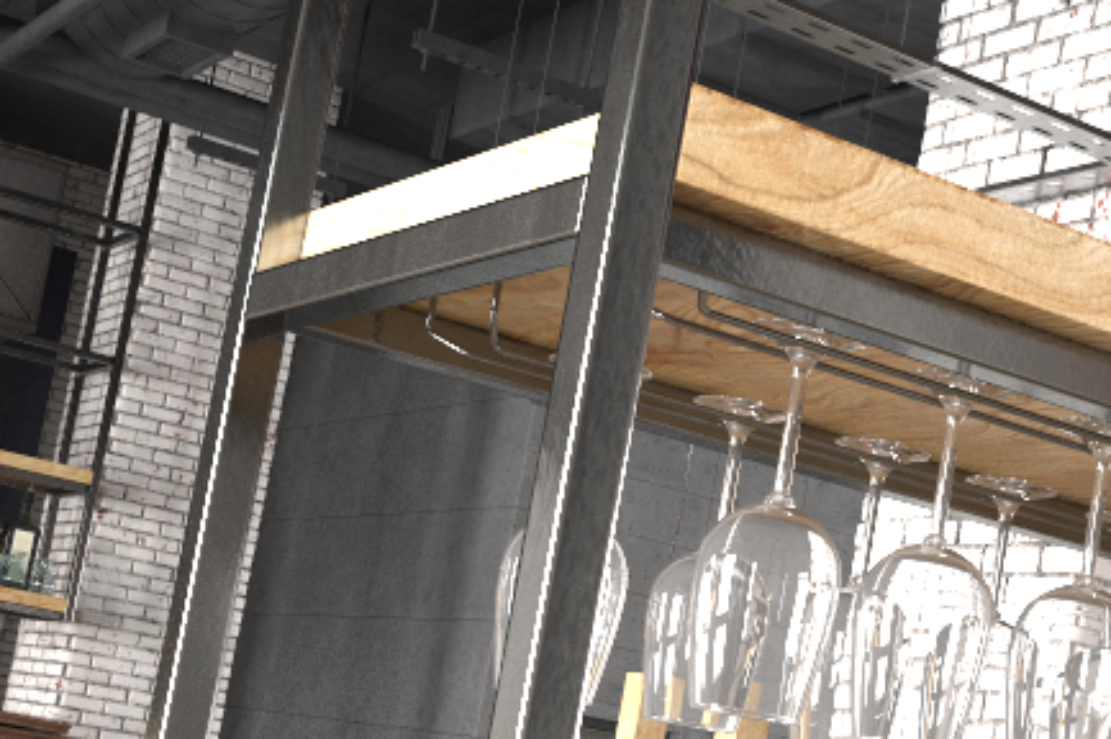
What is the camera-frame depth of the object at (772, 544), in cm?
155.8
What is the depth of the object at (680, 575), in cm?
187.1
